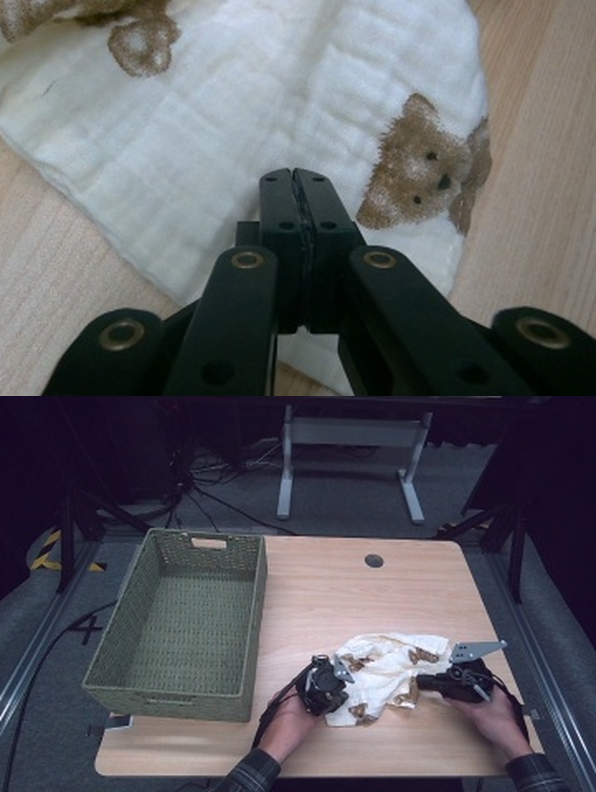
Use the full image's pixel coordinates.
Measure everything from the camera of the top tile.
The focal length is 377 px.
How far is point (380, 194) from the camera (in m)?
0.10
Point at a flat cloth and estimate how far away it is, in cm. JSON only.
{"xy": [227, 111], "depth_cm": 10.4}
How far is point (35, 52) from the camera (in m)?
0.10
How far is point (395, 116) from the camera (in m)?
0.10
